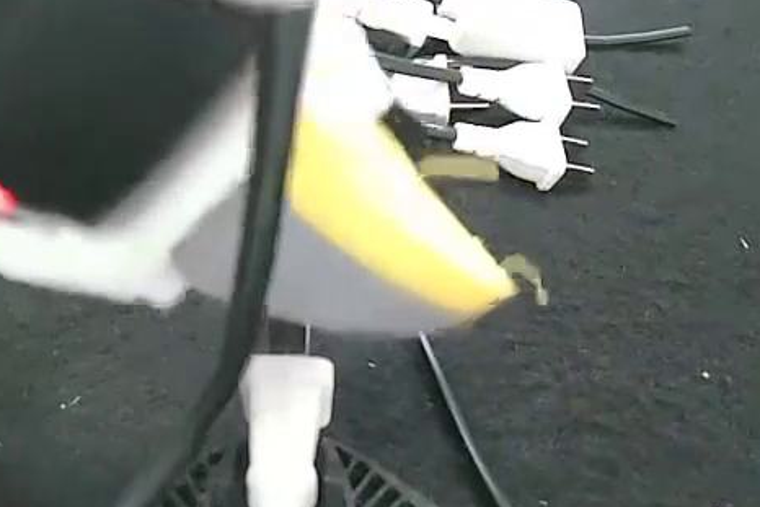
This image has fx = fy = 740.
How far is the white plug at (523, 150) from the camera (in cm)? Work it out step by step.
Physical size ≈ 1.9 cm
Edge pixels: (523, 123), (523, 178)
Size in the image = 178 − 123 = 55 px
Distance from the camera = focal length × physical size / size in the image = 740 × 1.9 / 55 = 25.6 cm
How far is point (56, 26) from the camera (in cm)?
6.9
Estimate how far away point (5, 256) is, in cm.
8.7
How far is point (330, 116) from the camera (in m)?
0.084
